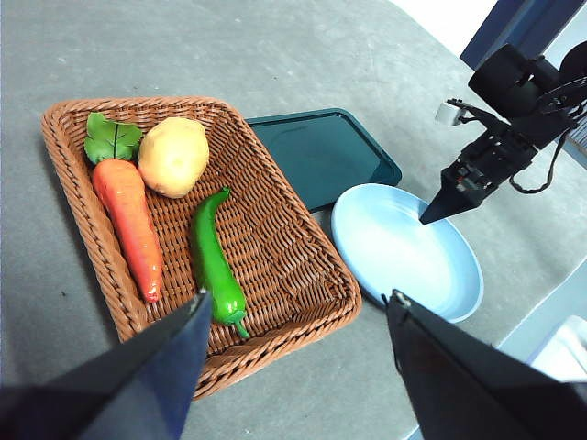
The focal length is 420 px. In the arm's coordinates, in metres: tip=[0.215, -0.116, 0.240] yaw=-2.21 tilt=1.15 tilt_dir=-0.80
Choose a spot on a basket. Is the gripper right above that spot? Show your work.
Basket: at (303, 265)
Where the gripper would land: below the picture
Offset right in the picture ≈ 0.068 m
Offset up in the picture ≈ 0.172 m
Picture right, in the arm's axes = (cos(yaw), sin(yaw)) = (cos(-2.21), sin(-2.21)) = (-0.597, -0.803)
Picture up, in the arm's axes = (-sin(yaw), cos(yaw)) = (0.803, -0.597)
Move = offset right · picture right + offset up · picture up = 0.068 · (-0.597, -0.803) + 0.172 · (0.803, -0.597) = (0.098, -0.157) m
Goal = tip + move = (0.215, -0.116) + (0.098, -0.157) = (0.313, -0.273) m
Distance to move = √(0.098² + (-0.157)²) = 0.185 m
Lined up (within 0.02 m)? 0.185 ≥ 0.02, so no
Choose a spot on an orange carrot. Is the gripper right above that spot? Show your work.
Orange carrot: at (131, 223)
Where the gripper would land: below the picture
Offset right in the picture ≈ -0.087 m
Offset up in the picture ≈ 0.168 m
Picture right, in the arm's axes = (cos(yaw), sin(yaw)) = (cos(-2.21), sin(-2.21)) = (-0.597, -0.803)
Picture up, in the arm's axes = (-sin(yaw), cos(yaw)) = (0.803, -0.597)
Move = offset right · picture right + offset up · picture up = -0.087 · (-0.597, -0.803) + 0.168 · (0.803, -0.597) = (0.187, -0.030) m
Goal = tip + move = (0.215, -0.116) + (0.187, -0.030) = (0.402, -0.146) m
Distance to move = √(0.187² + (-0.030)²) = 0.189 m
Lined up (within 0.02 m)? 0.189 ≥ 0.02, so no
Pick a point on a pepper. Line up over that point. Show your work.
Pepper: at (213, 263)
Where the gripper would land: below the picture
Offset right in the picture ≈ -0.016 m
Offset up in the picture ≈ 0.146 m
Picture right, in the arm's axes = (cos(yaw), sin(yaw)) = (cos(-2.21), sin(-2.21)) = (-0.597, -0.803)
Picture up, in the arm's axes = (-sin(yaw), cos(yaw)) = (0.803, -0.597)
Move = offset right · picture right + offset up · picture up = -0.016 · (-0.597, -0.803) + 0.146 · (0.803, -0.597) = (0.127, -0.074) m
Goal = tip + move = (0.215, -0.116) + (0.127, -0.074) = (0.342, -0.190) m
Distance to move = √(0.127² + (-0.074)²) = 0.147 m
Lined up already (within 0.02 m)? 0.147 ≥ 0.02, so no
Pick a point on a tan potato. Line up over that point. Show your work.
Tan potato: at (174, 156)
Where the gripper would land: below the picture
Offset right in the picture ≈ -0.069 m
Offset up in the picture ≈ 0.235 m
Picture right, in the arm's axes = (cos(yaw), sin(yaw)) = (cos(-2.21), sin(-2.21)) = (-0.597, -0.803)
Picture up, in the arm's axes = (-sin(yaw), cos(yaw)) = (0.803, -0.597)
Move = offset right · picture right + offset up · picture up = -0.069 · (-0.597, -0.803) + 0.235 · (0.803, -0.597) = (0.230, -0.085) m
Goal = tip + move = (0.215, -0.116) + (0.230, -0.085) = (0.445, -0.201) m
Distance to move = √(0.230² + (-0.085)²) = 0.245 m
Lined up already (within 0.02 m)? 0.245 ≥ 0.02, so no
